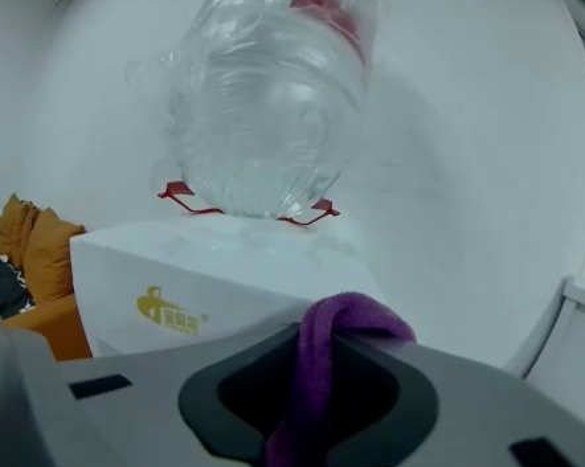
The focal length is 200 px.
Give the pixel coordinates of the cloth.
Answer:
(298, 449)

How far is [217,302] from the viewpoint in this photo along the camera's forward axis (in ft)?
0.39

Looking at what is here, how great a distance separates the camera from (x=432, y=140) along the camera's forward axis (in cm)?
40.6

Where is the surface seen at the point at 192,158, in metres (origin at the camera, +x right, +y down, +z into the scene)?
(-0.097, -0.071, 0.179)

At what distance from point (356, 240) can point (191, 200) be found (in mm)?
379

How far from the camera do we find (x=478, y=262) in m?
0.41

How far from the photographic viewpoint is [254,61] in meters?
0.13

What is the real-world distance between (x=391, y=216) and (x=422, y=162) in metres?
0.16

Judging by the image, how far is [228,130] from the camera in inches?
6.03

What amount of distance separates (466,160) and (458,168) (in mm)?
37

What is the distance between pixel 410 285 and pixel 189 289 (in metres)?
0.51

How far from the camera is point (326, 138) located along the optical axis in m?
0.17

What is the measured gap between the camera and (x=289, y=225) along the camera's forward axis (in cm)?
23.1

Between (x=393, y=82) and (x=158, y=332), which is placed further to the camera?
(x=393, y=82)

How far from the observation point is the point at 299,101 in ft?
0.49

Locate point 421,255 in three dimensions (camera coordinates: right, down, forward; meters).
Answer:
(0.328, 0.060, 0.447)

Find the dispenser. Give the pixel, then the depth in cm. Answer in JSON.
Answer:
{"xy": [199, 277], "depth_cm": 12.0}

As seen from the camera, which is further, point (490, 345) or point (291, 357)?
point (490, 345)

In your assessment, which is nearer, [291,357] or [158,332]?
[291,357]
